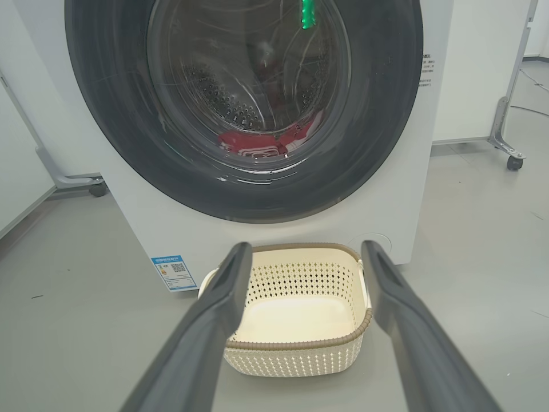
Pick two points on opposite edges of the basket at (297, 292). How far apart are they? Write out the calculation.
Physical span ≈ 24.5 cm
Edge pixels: (297, 244), (297, 376)
Span in the image = 376 - 244 = 132 px
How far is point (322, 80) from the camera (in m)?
0.457
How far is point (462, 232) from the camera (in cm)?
80.0
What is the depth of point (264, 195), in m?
0.495
